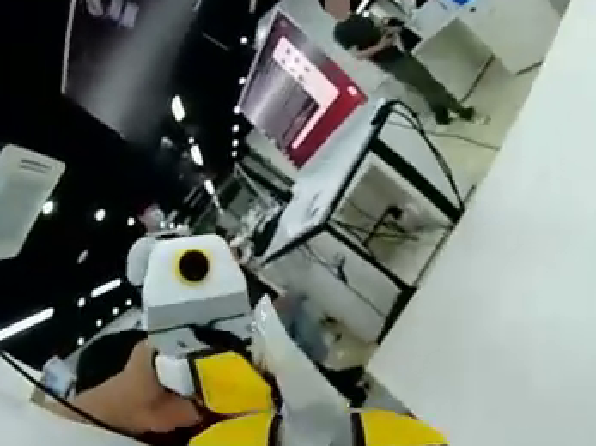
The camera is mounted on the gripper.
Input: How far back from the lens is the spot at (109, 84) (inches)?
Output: The estimated depth of the spot at (109, 84) from the camera is 28.5in.
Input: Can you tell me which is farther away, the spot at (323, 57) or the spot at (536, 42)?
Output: Of the spot at (323, 57) and the spot at (536, 42), the camera is farther from the spot at (536, 42).
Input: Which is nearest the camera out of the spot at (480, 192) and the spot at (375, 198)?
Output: Looking at the spot at (480, 192) and the spot at (375, 198), what sits nearer the lens is the spot at (480, 192).
